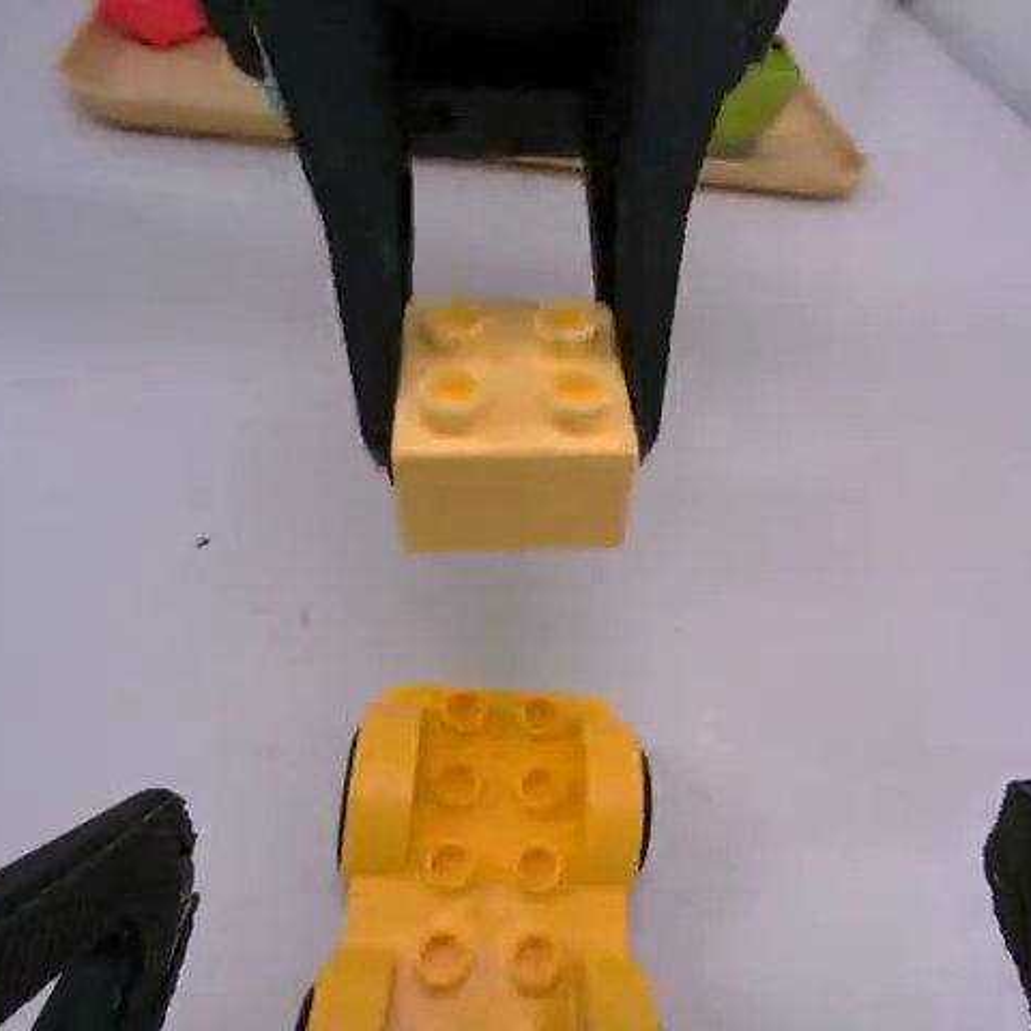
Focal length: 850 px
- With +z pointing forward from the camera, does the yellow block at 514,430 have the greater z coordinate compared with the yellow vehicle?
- no
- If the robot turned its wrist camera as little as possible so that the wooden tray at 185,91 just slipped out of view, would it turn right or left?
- right
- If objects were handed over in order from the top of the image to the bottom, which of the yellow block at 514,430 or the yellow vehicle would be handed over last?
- the yellow vehicle
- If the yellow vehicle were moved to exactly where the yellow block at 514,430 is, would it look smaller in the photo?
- no
